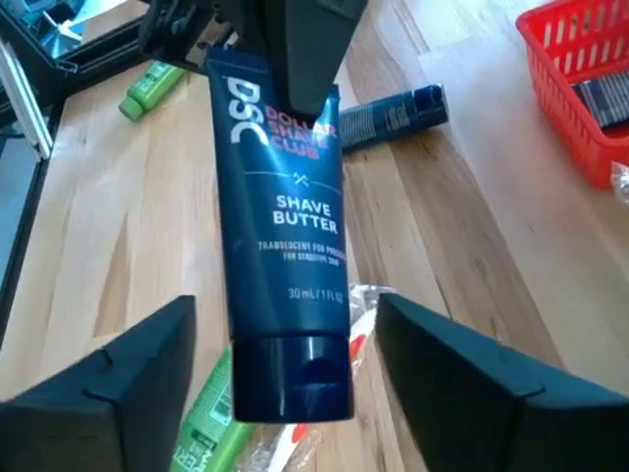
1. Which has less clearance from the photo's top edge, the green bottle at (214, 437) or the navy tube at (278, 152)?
the navy tube
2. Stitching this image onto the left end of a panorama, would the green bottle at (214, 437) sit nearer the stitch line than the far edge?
no
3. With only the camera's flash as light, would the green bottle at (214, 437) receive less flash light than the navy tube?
yes
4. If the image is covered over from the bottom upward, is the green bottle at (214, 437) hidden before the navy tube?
yes
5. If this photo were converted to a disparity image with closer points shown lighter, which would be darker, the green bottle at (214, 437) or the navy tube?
the green bottle
